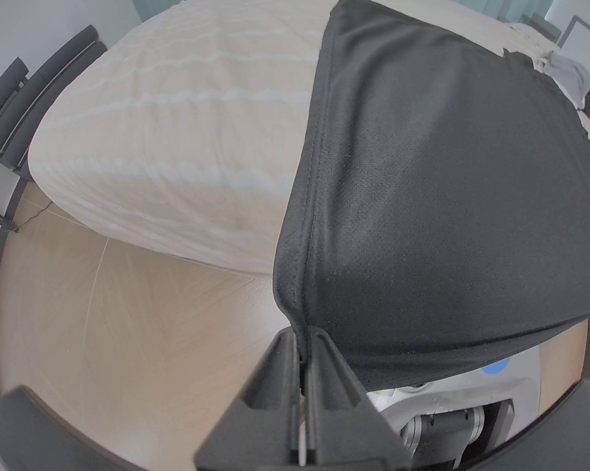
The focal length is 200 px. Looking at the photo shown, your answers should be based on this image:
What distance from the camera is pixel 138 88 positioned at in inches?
6.40

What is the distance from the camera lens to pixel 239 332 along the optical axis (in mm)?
478

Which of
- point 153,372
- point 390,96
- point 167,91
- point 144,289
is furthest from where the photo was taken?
point 144,289

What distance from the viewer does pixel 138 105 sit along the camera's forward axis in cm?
15.2

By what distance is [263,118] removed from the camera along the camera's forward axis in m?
0.13

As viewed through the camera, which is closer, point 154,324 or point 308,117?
point 308,117

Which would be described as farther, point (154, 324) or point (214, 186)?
point (154, 324)

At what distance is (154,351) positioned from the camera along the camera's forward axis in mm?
468

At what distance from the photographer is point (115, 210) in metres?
0.21

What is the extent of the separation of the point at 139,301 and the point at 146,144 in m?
0.59

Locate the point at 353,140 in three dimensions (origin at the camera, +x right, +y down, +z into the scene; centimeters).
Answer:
(4.0, -6.5, 12.7)

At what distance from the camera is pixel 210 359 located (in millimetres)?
457

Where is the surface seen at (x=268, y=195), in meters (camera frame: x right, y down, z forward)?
(-0.018, -0.028, 0.137)

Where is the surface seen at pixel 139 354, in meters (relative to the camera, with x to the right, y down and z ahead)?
(-0.471, 0.363, 0.467)

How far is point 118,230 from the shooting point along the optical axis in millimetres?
279

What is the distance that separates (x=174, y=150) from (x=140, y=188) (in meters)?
0.06

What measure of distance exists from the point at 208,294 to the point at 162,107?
47.1cm

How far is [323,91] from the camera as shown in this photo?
131 millimetres

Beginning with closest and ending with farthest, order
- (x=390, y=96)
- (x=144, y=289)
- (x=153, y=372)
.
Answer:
(x=390, y=96)
(x=153, y=372)
(x=144, y=289)

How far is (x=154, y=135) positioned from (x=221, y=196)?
0.285 ft

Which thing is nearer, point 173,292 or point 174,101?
point 174,101

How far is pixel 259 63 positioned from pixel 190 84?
0.235 feet

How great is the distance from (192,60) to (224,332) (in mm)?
552
